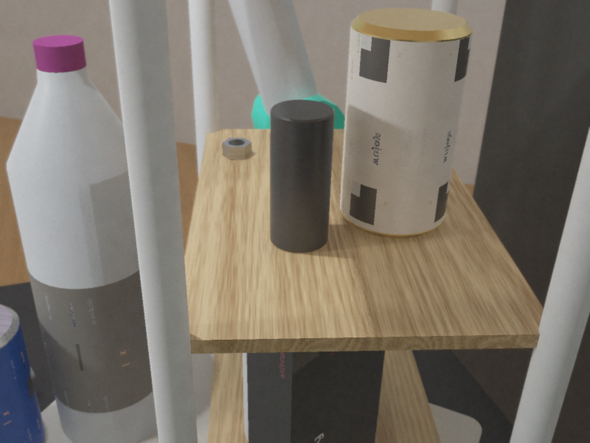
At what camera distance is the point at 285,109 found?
1.138 feet

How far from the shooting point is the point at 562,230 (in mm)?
722

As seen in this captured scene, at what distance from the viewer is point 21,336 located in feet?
1.53

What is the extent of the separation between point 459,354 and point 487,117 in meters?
0.36

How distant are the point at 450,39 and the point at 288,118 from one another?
0.09 metres

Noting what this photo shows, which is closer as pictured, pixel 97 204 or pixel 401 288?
pixel 401 288

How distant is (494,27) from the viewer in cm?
238.8

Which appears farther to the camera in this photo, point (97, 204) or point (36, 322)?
point (36, 322)

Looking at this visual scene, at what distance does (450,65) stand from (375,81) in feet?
0.13

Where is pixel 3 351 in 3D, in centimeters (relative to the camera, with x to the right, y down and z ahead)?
(-20.0, 8.9, 44.6)

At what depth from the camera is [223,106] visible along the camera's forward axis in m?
2.87

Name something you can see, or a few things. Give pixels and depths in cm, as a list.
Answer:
- nut (237, 148): 48.1 cm
- cylinder (300, 174): 34.8 cm

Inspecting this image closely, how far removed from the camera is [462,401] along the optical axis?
57.3cm

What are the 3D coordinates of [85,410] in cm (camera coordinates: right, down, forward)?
(-15.9, 14.4, 49.6)

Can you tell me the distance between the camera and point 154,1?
0.732 ft

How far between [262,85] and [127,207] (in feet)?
0.72

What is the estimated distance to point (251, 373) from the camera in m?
0.40
